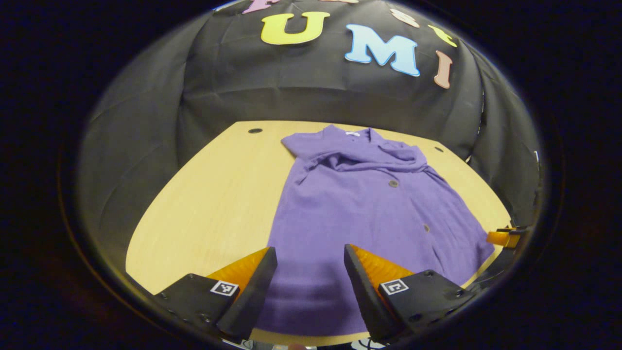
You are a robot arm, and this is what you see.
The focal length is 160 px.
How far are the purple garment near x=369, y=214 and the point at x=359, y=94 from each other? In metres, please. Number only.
0.646
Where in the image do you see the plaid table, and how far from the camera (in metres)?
No plaid table in this image.
